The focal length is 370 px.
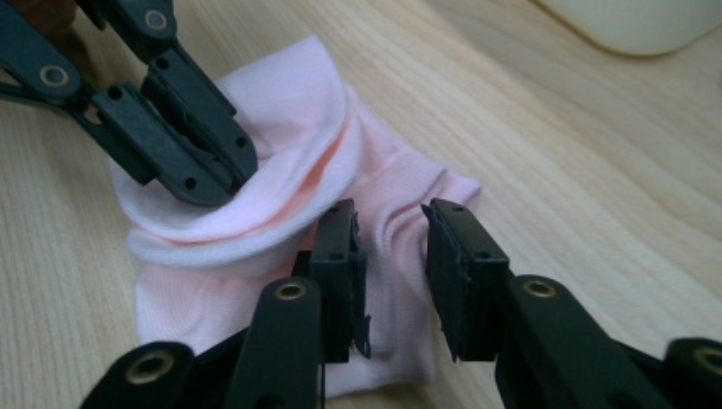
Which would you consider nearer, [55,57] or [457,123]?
[55,57]

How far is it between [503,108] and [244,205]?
10.6 centimetres

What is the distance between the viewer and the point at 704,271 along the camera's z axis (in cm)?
11.2

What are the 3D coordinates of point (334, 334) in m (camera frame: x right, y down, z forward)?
(-0.005, 0.025, 0.069)

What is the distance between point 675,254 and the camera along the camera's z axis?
114mm

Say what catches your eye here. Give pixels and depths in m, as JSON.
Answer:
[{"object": "pink cloth", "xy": [392, 222], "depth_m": 0.097}]

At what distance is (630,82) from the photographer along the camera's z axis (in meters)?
0.148

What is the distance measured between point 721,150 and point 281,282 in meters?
0.160

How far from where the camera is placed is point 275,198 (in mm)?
86

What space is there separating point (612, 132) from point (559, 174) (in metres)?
0.030

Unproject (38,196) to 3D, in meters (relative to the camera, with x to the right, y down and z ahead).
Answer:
(-0.118, -0.003, 0.134)

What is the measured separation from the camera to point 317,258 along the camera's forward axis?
0.069 meters

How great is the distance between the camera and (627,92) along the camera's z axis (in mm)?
145

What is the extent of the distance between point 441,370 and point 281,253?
0.052m

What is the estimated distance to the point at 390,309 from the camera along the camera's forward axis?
0.089 m

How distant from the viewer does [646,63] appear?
5.98 inches

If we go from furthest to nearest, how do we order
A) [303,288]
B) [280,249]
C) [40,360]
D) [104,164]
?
[104,164], [40,360], [280,249], [303,288]

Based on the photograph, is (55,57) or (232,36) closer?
(55,57)
